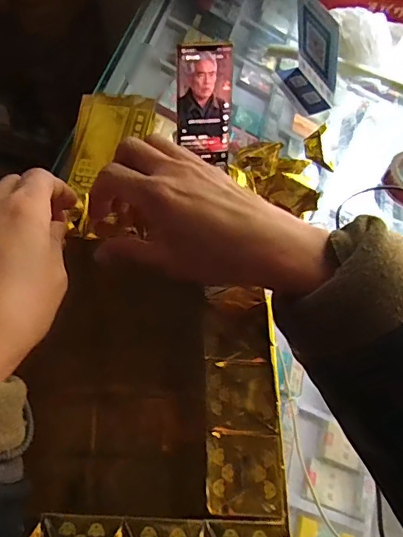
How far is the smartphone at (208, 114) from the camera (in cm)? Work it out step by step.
Opposite edges: (207, 43), (206, 162)
Real size across the view ≈ 16.3 cm
Size in pixels = √((207 − 206)² + (162 − 43)²) = 119 px
Focal length ≈ 460 px
Depth = focal length × real size ÷ size in pixels = 460 × 16.3 ÷ 119 = 63.0 cm
